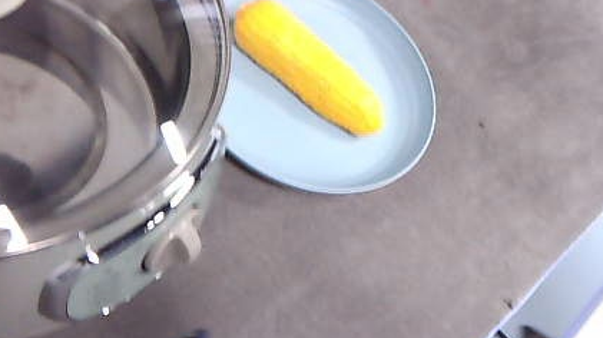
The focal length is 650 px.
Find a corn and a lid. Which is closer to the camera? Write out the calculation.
Corn: at (272, 35), depth ≈ 47.1 cm
Lid: at (56, 99), depth ≈ 36.5 cm
Compare the depths: 36.5 < 47.1
Closer to the camera: lid
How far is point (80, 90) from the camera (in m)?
0.38
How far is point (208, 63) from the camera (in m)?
0.33
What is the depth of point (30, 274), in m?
0.27
